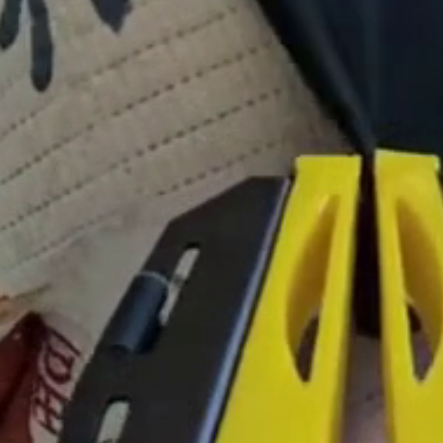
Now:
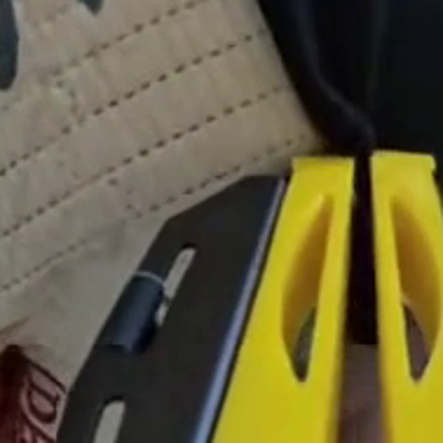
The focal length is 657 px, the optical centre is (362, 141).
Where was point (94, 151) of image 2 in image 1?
[113, 144]
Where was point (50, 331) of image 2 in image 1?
[69, 299]
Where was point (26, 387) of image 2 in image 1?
[44, 351]
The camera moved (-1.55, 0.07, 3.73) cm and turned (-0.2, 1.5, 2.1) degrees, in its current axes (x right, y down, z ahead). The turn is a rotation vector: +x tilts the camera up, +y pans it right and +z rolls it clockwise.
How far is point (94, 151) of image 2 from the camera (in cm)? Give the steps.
Match in image 1: (113, 144)
Lens distortion: too large to triangulate
Depth ~ 16.2 cm
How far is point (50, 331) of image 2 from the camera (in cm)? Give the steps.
Match in image 1: (69, 299)
Lens distortion: too large to triangulate
Depth ~ 20.8 cm
